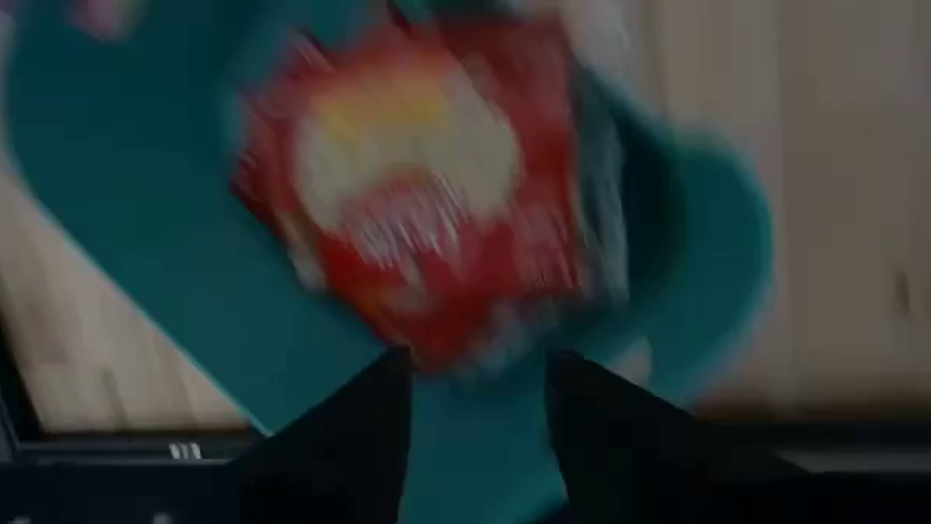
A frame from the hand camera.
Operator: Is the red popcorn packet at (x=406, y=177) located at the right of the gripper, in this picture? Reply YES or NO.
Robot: NO
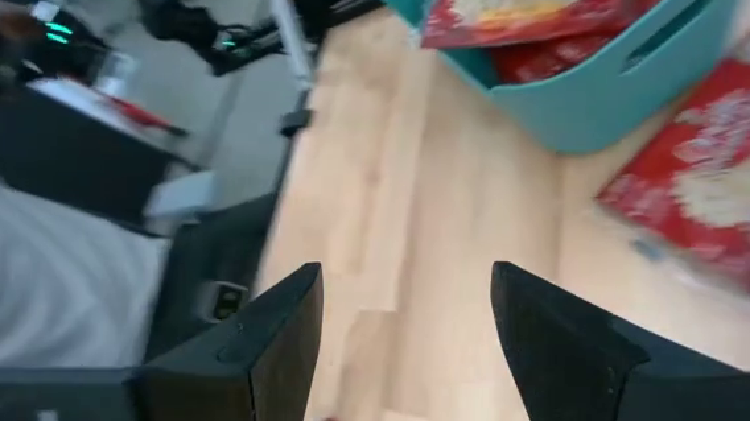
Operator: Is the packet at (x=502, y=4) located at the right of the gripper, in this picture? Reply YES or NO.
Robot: YES
